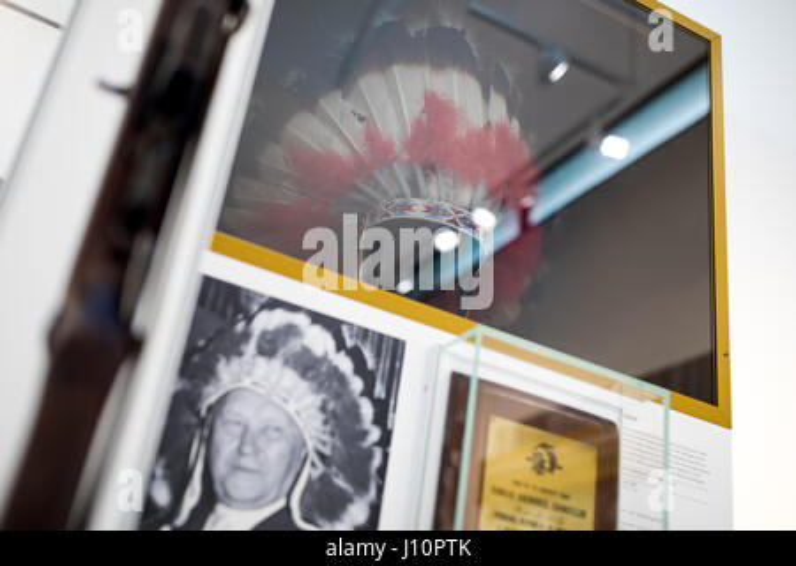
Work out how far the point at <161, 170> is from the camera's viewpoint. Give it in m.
1.004 m
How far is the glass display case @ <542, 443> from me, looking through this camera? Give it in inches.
49.2 in
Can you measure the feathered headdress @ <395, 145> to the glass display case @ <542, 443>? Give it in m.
0.448 m
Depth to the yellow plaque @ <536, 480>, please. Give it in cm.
123.1 cm
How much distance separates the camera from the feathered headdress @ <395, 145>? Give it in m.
1.435 m
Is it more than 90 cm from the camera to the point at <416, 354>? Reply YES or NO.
YES
